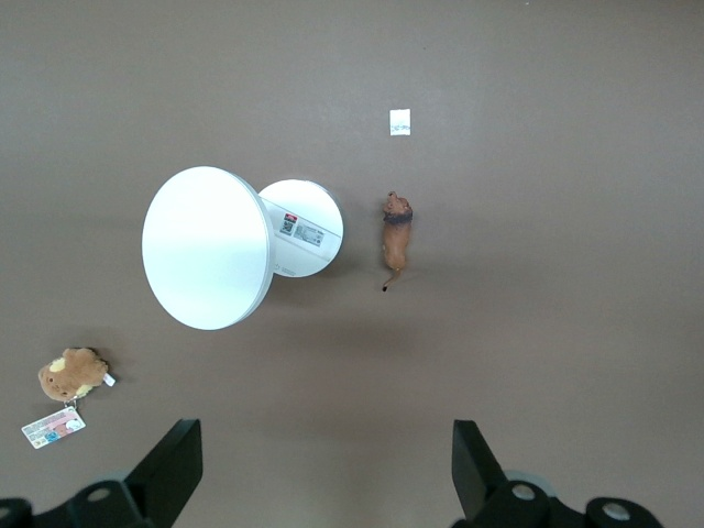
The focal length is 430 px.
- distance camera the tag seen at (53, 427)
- approx. 23.6 inches
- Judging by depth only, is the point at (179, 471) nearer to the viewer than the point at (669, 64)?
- yes
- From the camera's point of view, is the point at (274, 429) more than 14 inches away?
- yes
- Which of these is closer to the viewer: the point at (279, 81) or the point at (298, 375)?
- the point at (279, 81)
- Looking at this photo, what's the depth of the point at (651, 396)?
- approx. 22.9 inches
